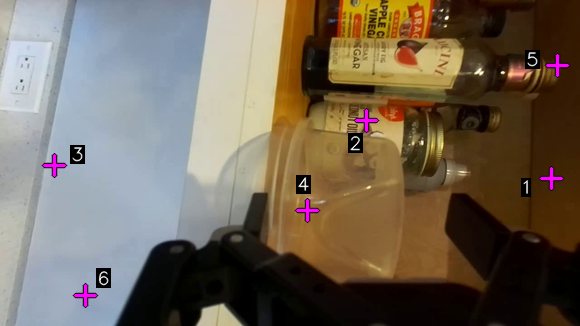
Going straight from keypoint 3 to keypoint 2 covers 52.1 centimetres.
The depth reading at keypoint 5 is 27.1 centimetres.
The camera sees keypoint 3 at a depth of 55.2 centimetres.
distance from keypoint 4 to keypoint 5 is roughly 24.9 centimetres
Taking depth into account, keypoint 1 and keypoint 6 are 67.2 centimetres apart.
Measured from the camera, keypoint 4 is 18.1 centimetres away.
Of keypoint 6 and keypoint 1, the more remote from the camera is keypoint 6.
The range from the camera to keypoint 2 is 33.0 centimetres.
